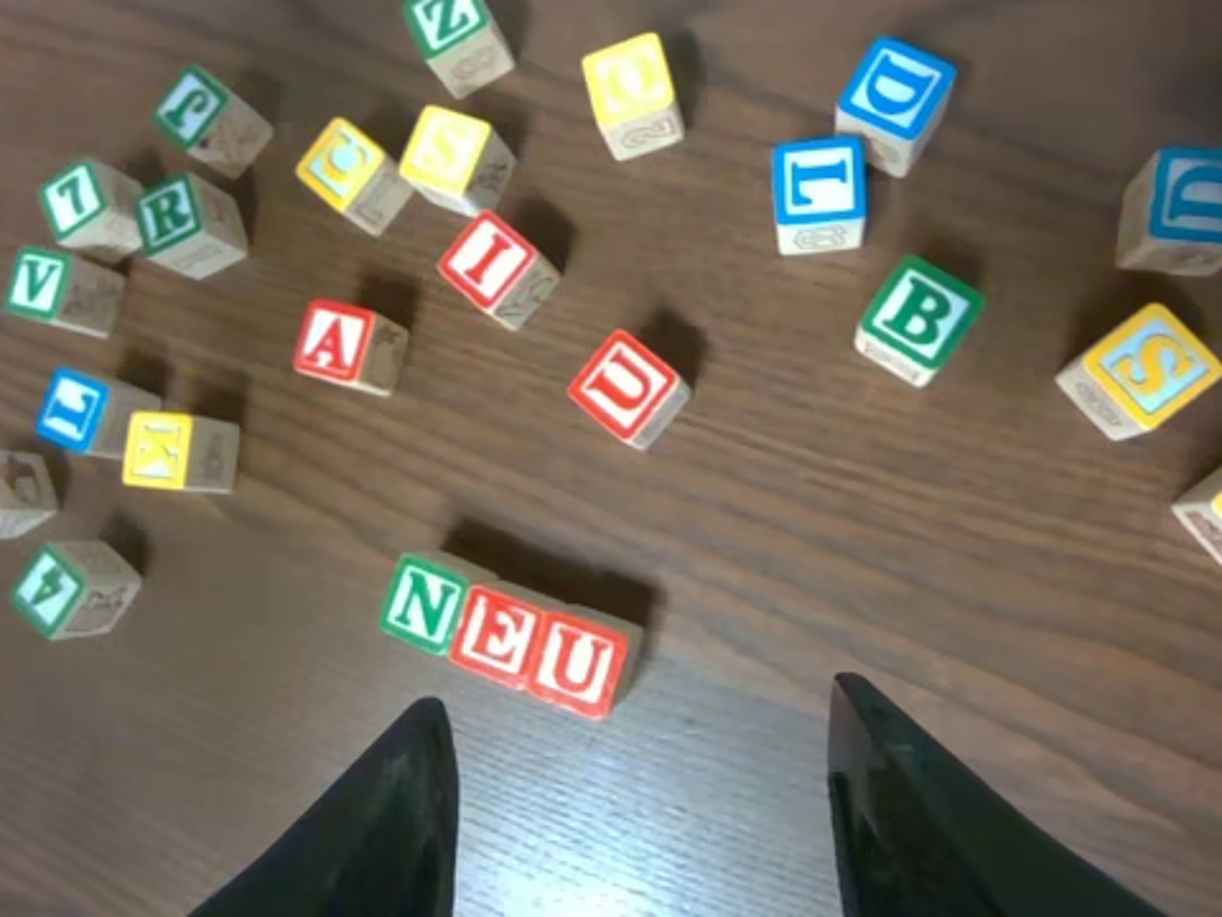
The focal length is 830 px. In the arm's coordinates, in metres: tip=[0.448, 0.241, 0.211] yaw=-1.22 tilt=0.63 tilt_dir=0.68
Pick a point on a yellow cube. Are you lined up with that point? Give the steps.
Yellow cube: at (1139, 378)
Spot straight below the gripper: (752, 643)
Offset right in the image ≈ 0.122 m
Offset up in the image ≈ 0.084 m
Image right, in the arm's axes = (cos(yaw), sin(yaw)) = (cos(-1.22), sin(-1.22)) = (0.344, -0.939)
Image up, in the arm's axes = (-sin(yaw), cos(yaw)) = (0.939, 0.344)
Move = offset right × image right + offset up × image up = 0.122 × (0.344, -0.939) + 0.084 × (0.939, 0.344) = (0.121, -0.086) m
New position = tip + move = (0.448, 0.241) + (0.121, -0.086) = (0.569, 0.155) m
Length of the move = √(0.121² + (-0.086)²) = 0.148 m
Lined up (within 0.02 m)? 0.148 ≥ 0.02, so no
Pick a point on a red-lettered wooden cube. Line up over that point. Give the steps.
Red-lettered wooden cube: at (630, 390)
Spot straight below the gripper: (752, 643)
Offset right in the image ≈ -0.038 m
Offset up in the image ≈ 0.087 m
Image right, in the arm's axes = (cos(yaw), sin(yaw)) = (cos(-1.22), sin(-1.22)) = (0.344, -0.939)
Image up, in the arm's axes = (-sin(yaw), cos(yaw)) = (0.939, 0.344)
Move = offset right × image right + offset up × image up = -0.038 × (0.344, -0.939) + 0.087 × (0.939, 0.344) = (0.069, 0.066) m
New position = tip + move = (0.448, 0.241) + (0.069, 0.066) = (0.517, 0.307) m
Length of the move = √(0.069² + 0.066²) = 0.095 m
Lined up before moving (within 0.02 m)? 0.095 ≥ 0.02, so no
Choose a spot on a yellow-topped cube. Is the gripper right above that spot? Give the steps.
Yellow-topped cube: at (630, 75)
Spot straight below the gripper: (752, 643)
Offset right in the image ≈ -0.038 m
Offset up in the image ≈ 0.205 m
Image right, in the arm's axes = (cos(yaw), sin(yaw)) = (cos(-1.22), sin(-1.22)) = (0.344, -0.939)
Image up, in the arm's axes = (-sin(yaw), cos(yaw)) = (0.939, 0.344)
Move = offset right × image right + offset up × image up = -0.038 × (0.344, -0.939) + 0.205 × (0.939, 0.344) = (0.179, 0.106) m
New position = tip + move = (0.448, 0.241) + (0.179, 0.106) = (0.627, 0.347) m
Length of the move = √(0.179² + 0.106²) = 0.208 m
Lined up (within 0.02 m)? 0.208 ≥ 0.02, so no
